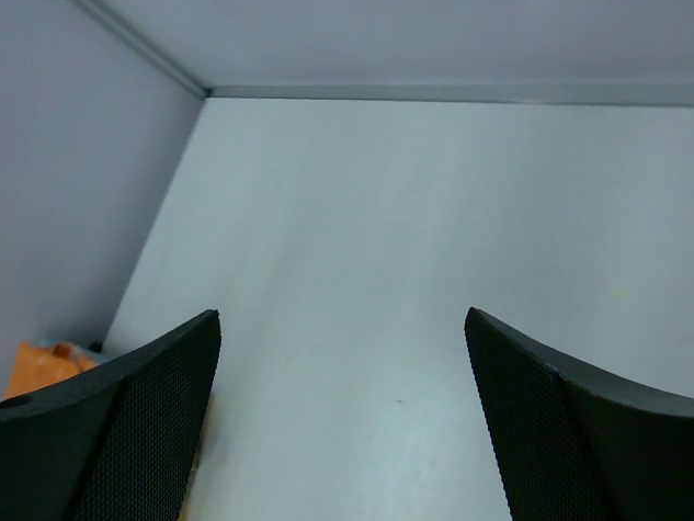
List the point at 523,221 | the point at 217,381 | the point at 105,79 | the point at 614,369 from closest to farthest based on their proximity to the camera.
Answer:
the point at 614,369, the point at 523,221, the point at 217,381, the point at 105,79

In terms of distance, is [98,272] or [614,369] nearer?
[614,369]

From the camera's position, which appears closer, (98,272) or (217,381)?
(217,381)

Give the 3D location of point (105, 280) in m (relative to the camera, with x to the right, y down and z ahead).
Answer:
(-0.443, 0.036, 0.782)

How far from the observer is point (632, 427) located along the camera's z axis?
0.210ft

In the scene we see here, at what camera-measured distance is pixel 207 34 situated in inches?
24.35

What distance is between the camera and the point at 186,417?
0.386ft

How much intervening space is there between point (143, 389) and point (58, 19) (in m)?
0.773

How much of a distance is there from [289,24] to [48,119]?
1.357ft

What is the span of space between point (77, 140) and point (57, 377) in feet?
1.227

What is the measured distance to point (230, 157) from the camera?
0.698 meters

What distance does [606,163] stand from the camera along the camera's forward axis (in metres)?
0.415

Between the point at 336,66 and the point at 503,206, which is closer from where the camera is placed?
the point at 503,206

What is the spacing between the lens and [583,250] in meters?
0.403

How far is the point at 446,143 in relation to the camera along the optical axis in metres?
0.509

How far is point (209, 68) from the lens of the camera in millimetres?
719

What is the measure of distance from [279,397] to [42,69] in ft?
1.956

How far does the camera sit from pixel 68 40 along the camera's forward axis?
65.1cm

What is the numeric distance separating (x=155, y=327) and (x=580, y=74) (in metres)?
0.664

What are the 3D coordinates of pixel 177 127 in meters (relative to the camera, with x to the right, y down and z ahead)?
(-0.331, -0.259, 0.831)

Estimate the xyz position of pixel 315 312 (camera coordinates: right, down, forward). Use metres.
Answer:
(-0.039, 0.064, 0.531)

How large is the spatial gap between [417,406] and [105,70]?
0.713m

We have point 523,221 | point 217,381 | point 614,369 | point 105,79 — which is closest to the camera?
point 614,369
